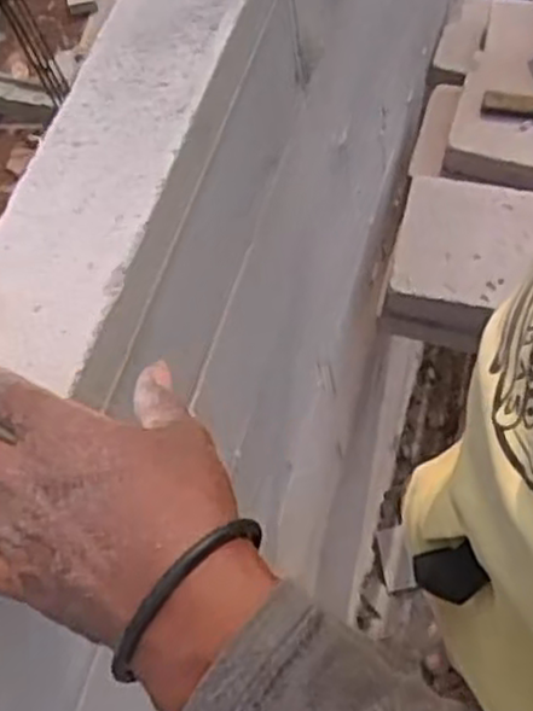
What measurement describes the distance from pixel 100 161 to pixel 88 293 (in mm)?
75

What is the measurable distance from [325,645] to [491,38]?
1.400 m

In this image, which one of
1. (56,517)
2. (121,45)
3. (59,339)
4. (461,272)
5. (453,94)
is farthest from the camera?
(453,94)

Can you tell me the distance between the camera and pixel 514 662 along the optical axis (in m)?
0.455

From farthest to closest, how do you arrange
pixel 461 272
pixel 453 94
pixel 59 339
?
pixel 453 94 > pixel 461 272 > pixel 59 339

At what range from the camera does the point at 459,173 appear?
1.342m

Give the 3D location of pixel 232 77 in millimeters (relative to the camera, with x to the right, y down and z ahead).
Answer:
(-21, -165, 498)

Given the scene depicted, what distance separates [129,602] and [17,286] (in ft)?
0.573

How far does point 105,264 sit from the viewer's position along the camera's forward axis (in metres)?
0.434

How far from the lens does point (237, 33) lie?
48.0cm

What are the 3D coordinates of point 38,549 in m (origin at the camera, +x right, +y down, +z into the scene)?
(-0.083, 0.069, 0.350)

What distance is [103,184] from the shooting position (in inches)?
17.62

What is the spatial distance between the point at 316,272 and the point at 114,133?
2.479 ft

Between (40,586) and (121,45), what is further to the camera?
(121,45)

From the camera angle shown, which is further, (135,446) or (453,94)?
(453,94)

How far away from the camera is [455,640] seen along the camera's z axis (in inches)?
19.65

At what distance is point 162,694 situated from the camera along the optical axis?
0.324 metres

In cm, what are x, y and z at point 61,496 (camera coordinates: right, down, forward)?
(-7.5, 5.0, 34.7)

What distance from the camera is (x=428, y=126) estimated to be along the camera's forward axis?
145.3 centimetres

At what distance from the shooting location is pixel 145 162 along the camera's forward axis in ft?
1.478

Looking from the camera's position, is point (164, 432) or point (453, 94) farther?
point (453, 94)

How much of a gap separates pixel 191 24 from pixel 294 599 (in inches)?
12.49

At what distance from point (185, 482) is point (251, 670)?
7.1 centimetres
